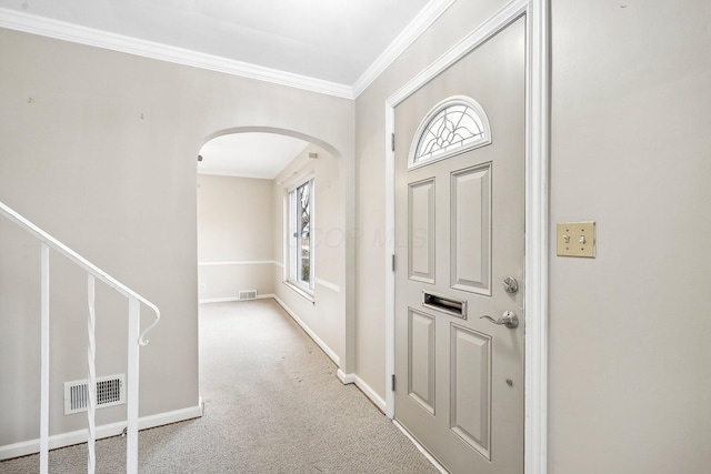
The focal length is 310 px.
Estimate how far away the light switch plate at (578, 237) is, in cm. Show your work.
Opposite edges: (556, 239), (596, 239)
Physical span ≈ 13.4 cm
Span in pixels = 596 - 556 = 40 px
Depth = focal length · physical span / span in pixels = 310 · 13.4 / 40 = 103.8 cm
